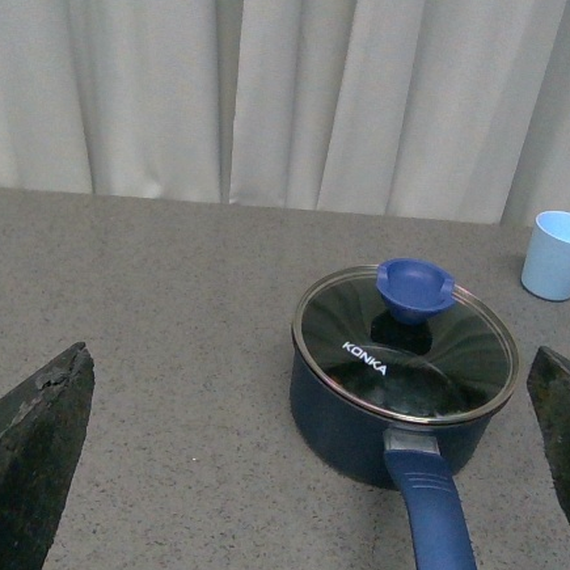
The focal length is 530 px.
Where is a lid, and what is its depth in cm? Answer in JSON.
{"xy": [397, 381], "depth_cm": 35.1}
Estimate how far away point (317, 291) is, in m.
0.438
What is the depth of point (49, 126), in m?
0.690
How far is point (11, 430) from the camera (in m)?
0.073
